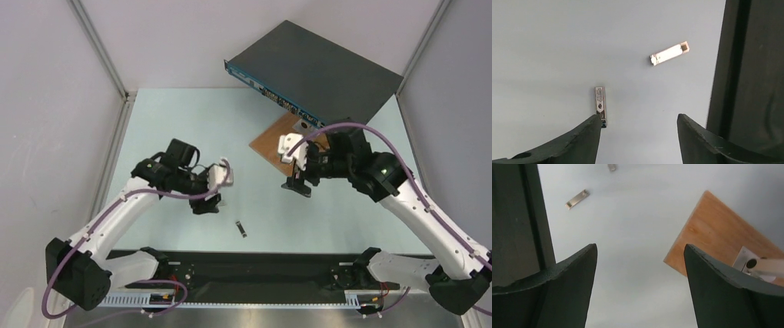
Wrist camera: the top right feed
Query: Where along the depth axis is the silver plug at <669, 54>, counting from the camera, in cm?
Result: It's about 27.8 cm away.
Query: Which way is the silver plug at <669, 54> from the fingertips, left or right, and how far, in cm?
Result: Something like 4.2 cm to the right.
